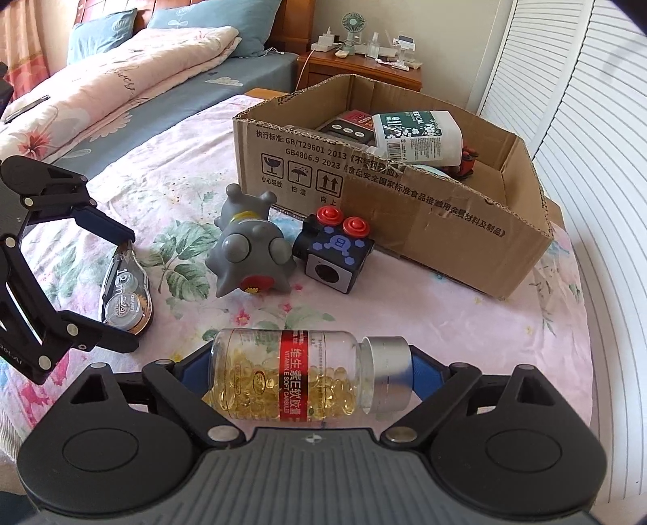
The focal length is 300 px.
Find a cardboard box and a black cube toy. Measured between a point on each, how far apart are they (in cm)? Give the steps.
Cardboard box: at (481, 232), depth ≈ 17.8 cm
Black cube toy: at (333, 246), depth ≈ 19.7 cm
Difference in the image plane ≈ 10.0 cm
Depth difference = 19.7 - 17.8 = 1.9 cm
Straight-line distance = sqrt(difference in the image plane^2 + depth difference^2) = sqrt(10.0^2 + 1.9^2) = 10.2 cm
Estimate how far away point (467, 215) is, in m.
0.177
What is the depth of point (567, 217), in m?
0.417
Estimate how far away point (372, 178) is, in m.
0.192
